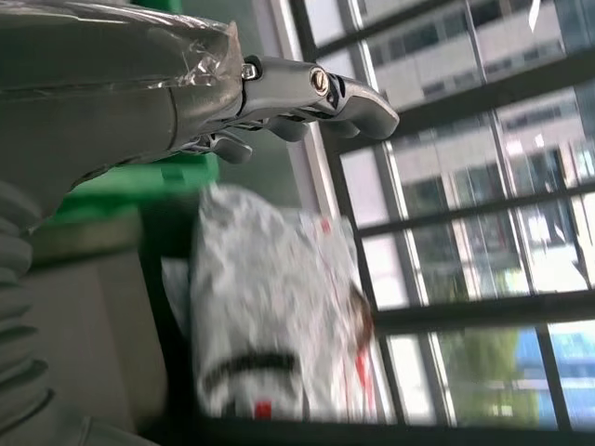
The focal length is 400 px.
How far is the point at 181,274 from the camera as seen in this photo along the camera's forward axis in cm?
42.8

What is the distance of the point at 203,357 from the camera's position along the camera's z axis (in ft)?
1.251

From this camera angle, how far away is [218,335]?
38.9cm

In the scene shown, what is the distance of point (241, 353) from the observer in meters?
0.396

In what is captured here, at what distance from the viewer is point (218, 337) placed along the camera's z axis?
0.388 m

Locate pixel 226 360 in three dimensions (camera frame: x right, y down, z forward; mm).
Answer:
(-70, 134, 388)

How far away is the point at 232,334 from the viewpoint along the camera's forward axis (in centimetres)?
39.6

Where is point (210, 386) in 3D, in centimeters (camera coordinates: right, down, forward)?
(-8.2, 15.4, 37.5)

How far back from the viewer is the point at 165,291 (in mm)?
420

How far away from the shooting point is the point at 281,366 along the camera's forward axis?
414 mm

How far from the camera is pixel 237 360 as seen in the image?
394 millimetres
